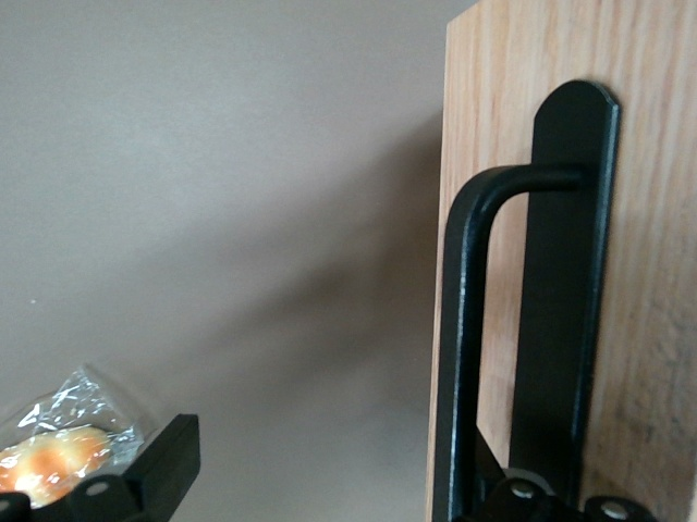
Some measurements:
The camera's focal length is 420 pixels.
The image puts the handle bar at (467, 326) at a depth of 10.2 cm.
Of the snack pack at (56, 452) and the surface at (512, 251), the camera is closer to the surface at (512, 251).
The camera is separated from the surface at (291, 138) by 32.8 cm.
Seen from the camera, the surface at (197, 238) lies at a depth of 32.9 cm.
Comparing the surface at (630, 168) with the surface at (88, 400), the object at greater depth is the surface at (88, 400).
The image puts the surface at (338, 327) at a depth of 37.0 cm.
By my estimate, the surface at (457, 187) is 16.3 cm from the camera.
